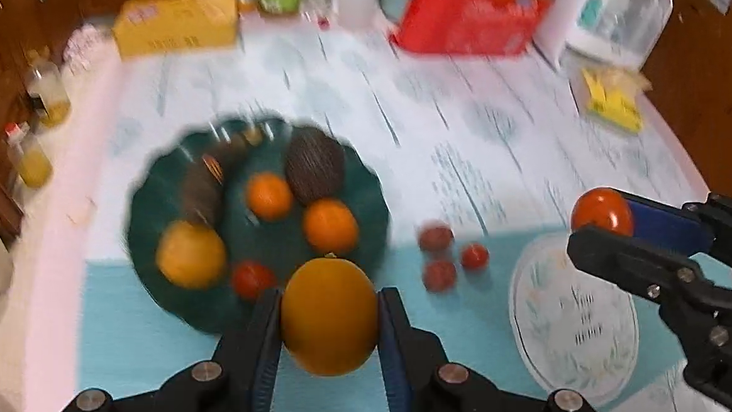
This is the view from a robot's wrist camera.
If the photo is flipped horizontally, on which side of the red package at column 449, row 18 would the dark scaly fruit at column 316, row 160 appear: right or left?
right

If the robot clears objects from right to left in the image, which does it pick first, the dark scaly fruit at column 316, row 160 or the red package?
the red package

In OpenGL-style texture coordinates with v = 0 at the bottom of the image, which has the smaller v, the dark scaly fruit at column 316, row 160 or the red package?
the dark scaly fruit

